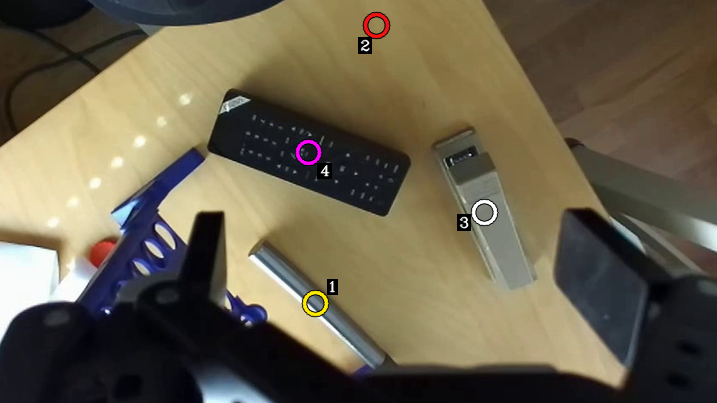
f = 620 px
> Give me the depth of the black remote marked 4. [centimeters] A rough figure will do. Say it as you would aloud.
forty-nine centimetres
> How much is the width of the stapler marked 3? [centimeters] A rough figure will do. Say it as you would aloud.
three centimetres
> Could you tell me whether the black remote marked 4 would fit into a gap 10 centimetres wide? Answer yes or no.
yes
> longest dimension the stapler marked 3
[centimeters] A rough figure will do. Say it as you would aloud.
fourteen centimetres
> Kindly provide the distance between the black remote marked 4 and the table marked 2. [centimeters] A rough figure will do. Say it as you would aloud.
eleven centimetres
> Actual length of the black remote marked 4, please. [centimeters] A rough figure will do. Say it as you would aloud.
sixteen centimetres
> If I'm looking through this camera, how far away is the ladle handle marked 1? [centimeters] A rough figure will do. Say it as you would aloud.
fifty-five centimetres
